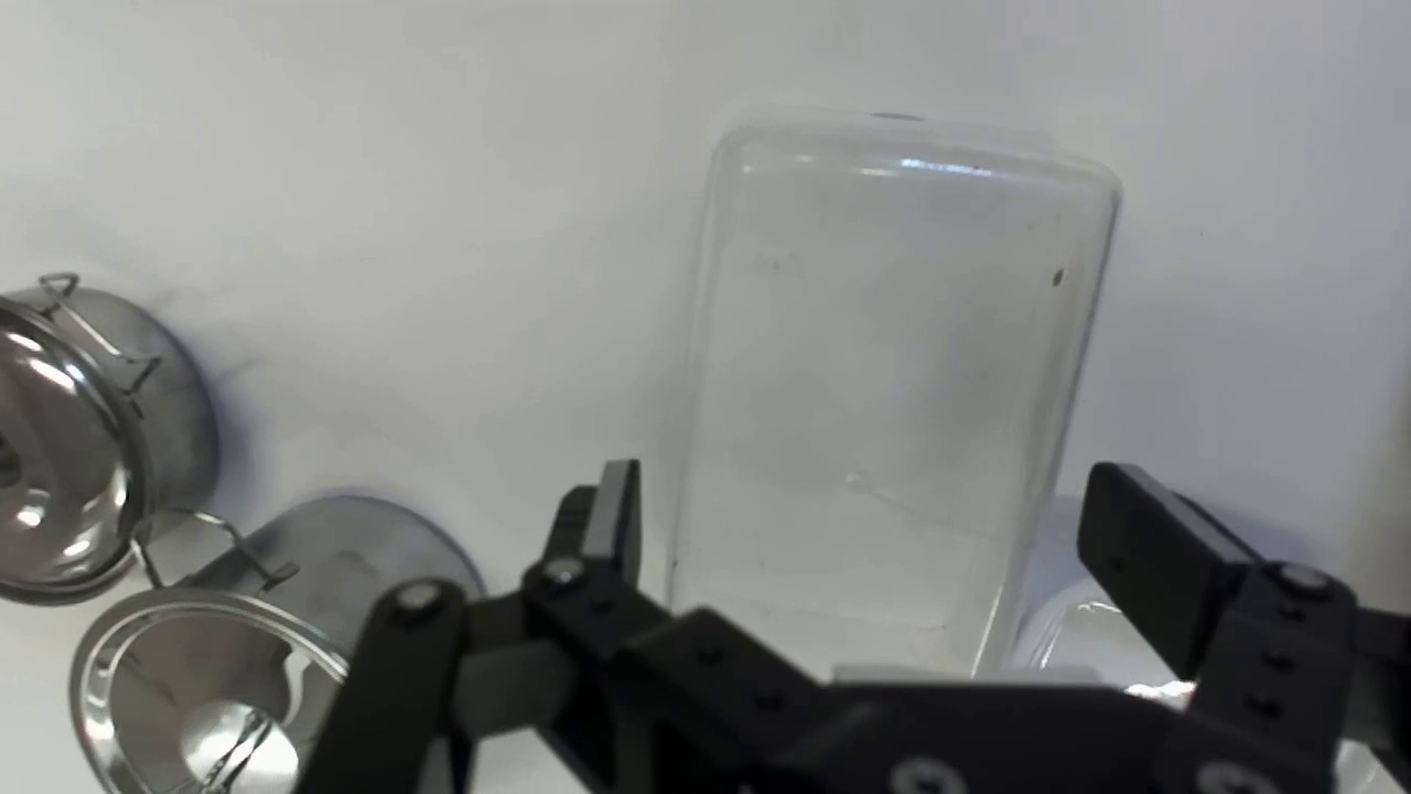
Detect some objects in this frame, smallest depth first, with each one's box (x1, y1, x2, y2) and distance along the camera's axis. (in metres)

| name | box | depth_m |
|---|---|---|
| stainless steel canister | [71, 496, 483, 794] | 0.213 |
| clear plastic container | [671, 108, 1119, 675] | 0.223 |
| stainless steel canister | [0, 273, 219, 604] | 0.236 |
| clear plastic container | [1006, 579, 1400, 794] | 0.241 |

